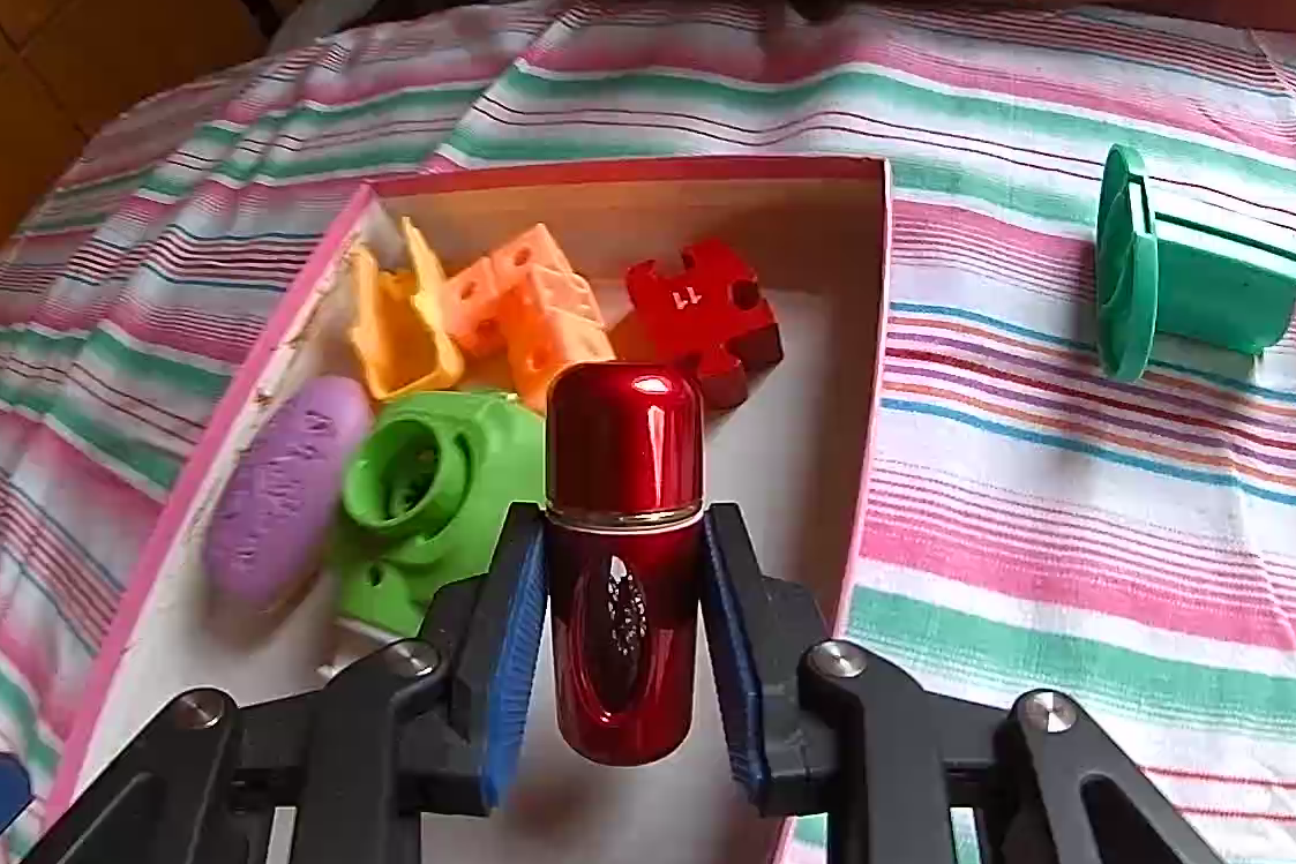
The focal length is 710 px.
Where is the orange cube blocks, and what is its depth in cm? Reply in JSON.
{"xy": [534, 309], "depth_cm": 19.1}
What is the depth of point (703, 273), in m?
0.191
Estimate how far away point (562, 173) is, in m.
0.220
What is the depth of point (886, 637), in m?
0.135
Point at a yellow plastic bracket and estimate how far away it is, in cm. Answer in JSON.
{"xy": [402, 327], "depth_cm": 21.0}
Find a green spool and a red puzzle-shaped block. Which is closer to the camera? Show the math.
Green spool: at (1181, 269), depth ≈ 13.5 cm
Red puzzle-shaped block: at (708, 315), depth ≈ 18.2 cm
Compare the depths: 13.5 < 18.2
Closer to the camera: green spool
